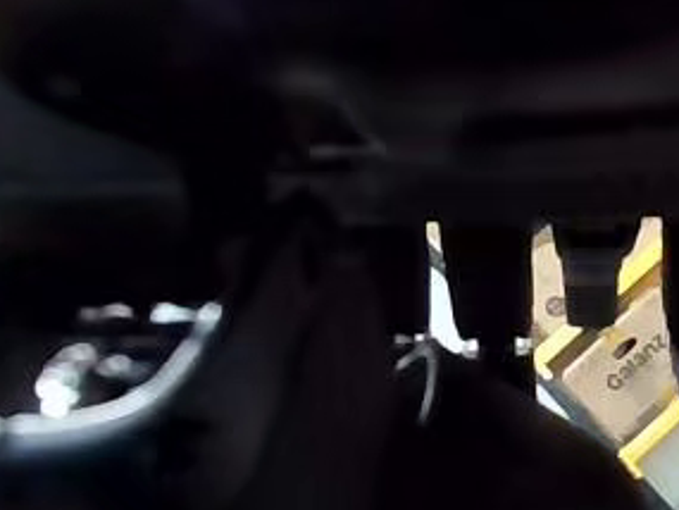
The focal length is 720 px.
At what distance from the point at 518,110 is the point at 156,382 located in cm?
3.6

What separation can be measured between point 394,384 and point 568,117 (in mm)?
40

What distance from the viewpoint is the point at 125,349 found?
65 mm

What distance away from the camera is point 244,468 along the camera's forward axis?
2.35 inches

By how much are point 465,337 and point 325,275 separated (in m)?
0.055

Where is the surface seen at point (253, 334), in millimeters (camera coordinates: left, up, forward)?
(7, -7, 63)

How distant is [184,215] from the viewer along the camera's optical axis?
0.068 m

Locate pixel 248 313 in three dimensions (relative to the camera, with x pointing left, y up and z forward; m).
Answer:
(0.008, -0.005, 0.063)

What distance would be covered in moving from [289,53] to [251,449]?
0.031 metres

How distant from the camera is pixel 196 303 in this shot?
67mm

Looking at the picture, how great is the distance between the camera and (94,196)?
0.070m

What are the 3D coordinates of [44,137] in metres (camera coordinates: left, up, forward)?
(0.024, 0.009, 0.068)

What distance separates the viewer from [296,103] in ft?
0.209

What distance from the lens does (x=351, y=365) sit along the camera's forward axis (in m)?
0.074

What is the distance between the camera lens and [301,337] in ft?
0.223

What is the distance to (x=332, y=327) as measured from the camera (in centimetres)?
7.2

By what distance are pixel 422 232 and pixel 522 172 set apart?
1.39 inches
